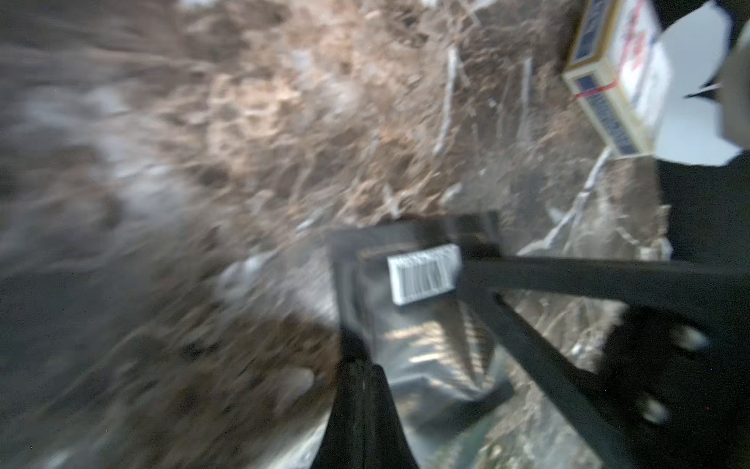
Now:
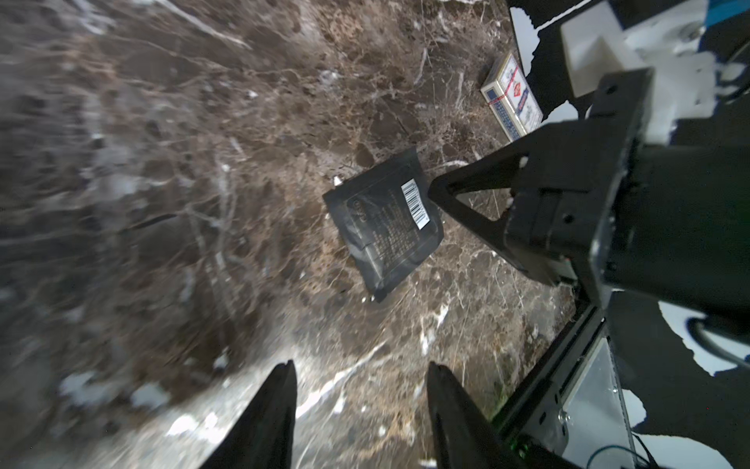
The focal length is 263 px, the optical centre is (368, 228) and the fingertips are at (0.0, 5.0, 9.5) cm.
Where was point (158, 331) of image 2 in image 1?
out of view
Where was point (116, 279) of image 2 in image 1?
out of view
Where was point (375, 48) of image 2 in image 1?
[338, 126]
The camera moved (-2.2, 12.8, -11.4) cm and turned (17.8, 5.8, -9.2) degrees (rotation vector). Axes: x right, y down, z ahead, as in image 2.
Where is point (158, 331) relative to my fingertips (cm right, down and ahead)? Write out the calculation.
Match in image 1: out of view, so can't triangulate
Depth ≈ 11.9 cm
Right of the camera ≈ -9.5 cm
Down from the camera ≈ 4.4 cm
Offset = (right, down, depth) - fingertips = (-9.5, 4.4, 11.9) - (0.0, 5.0, 9.5) = (-9.5, -0.6, 2.4) cm
Between the fingers? no
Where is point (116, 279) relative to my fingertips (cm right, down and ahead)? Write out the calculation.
Match in image 1: out of view, so can't triangulate
Depth ≈ 11.3 cm
Right of the camera = (x - centre x) × depth / focal length = (116 - 368) × 11.3 / 263 = -10.8 cm
Down from the camera = (y - centre y) × depth / focal length = (279 - 228) × 11.3 / 263 = 2.2 cm
Offset = (right, down, depth) - fingertips = (-10.8, 2.2, 11.3) - (0.0, 5.0, 9.5) = (-10.8, -2.8, 1.8) cm
Between the fingers? no
